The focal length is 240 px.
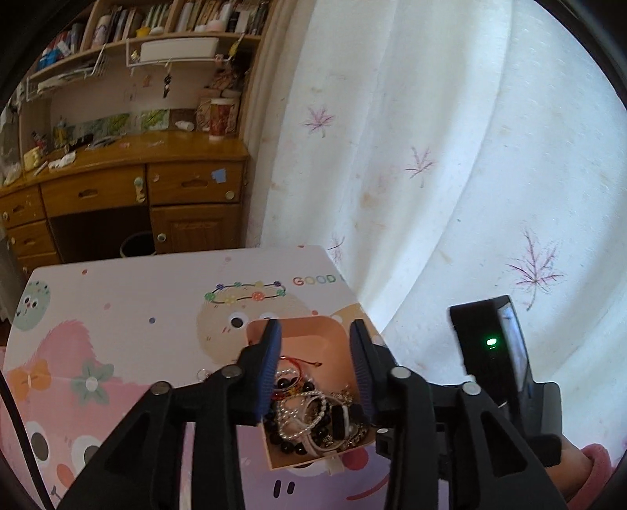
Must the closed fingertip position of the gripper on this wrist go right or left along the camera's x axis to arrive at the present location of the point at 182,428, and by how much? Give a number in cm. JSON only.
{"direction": "left", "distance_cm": 4.4}

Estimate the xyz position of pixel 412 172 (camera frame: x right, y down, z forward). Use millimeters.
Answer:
(142, -132, 303)

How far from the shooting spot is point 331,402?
24.4 centimetres

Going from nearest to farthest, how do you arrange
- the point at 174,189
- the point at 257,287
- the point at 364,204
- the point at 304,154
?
the point at 364,204 → the point at 257,287 → the point at 304,154 → the point at 174,189

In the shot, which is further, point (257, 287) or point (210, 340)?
point (257, 287)

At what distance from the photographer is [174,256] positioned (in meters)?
0.389

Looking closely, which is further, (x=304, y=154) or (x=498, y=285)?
(x=304, y=154)

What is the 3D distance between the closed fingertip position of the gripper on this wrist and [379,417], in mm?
69

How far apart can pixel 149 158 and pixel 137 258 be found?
0.427 meters

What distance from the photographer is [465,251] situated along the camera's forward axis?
20.5 cm

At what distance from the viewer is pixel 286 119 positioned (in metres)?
0.401

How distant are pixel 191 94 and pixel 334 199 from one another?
98.9 cm

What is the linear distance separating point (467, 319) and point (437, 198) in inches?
10.45

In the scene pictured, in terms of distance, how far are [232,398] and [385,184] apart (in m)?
0.314

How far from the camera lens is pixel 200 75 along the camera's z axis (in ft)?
2.582

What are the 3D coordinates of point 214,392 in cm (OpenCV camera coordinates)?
(-3.2, 4.1, 6.7)

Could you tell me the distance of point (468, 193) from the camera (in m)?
0.192

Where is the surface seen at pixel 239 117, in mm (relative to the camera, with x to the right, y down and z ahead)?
(-326, -670, 902)

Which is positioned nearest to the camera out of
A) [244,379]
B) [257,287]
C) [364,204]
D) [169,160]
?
[244,379]

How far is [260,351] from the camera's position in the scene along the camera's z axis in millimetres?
94

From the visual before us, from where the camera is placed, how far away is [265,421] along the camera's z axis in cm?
21.8

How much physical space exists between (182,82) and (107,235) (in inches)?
31.04

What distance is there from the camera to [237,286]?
0.377 metres

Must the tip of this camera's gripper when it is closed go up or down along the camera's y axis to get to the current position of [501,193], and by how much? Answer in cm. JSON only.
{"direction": "up", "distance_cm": 10.0}

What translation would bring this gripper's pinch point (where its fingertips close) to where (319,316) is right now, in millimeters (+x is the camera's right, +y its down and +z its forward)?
(10, 31, 182)

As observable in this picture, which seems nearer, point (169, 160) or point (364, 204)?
point (364, 204)

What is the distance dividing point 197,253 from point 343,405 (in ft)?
1.154
